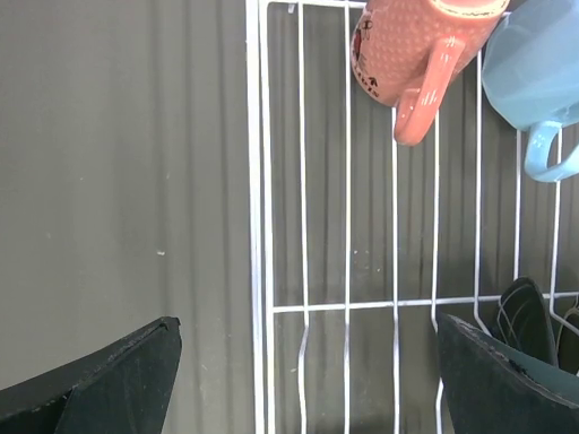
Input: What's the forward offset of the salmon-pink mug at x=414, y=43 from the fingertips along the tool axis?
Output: 14.4 centimetres
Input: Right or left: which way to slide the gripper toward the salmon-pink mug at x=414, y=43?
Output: Right
